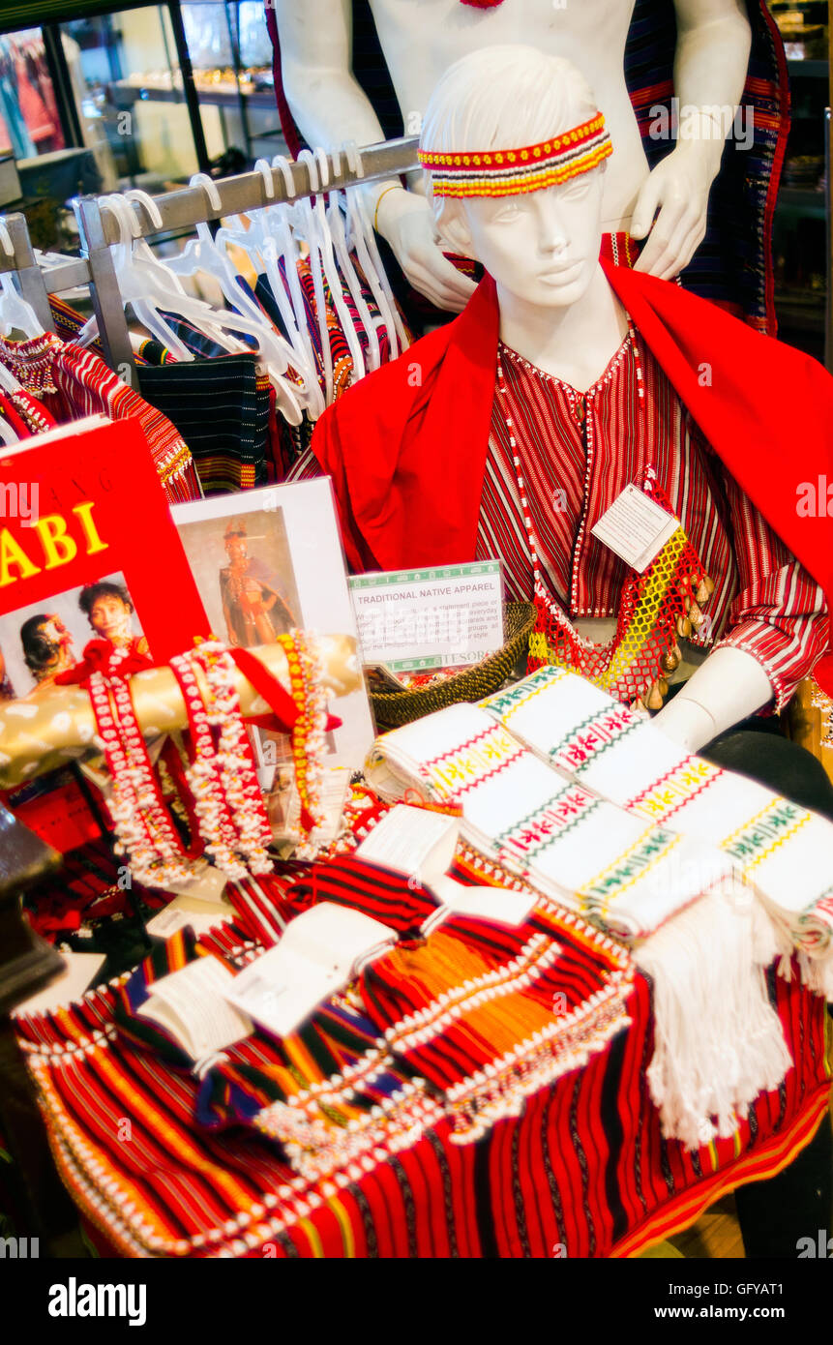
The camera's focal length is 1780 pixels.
Find the depth of the beaded necklace at [642, 592]. [m]
Answer: 1.70
From this vantage point, how far off is the white fringe tassel at [712, 1017], in m?
Answer: 1.35
Which is the closer of the two, the spot at pixel [247, 851] or the white mannequin at [563, 300]?
Answer: spot at pixel [247, 851]
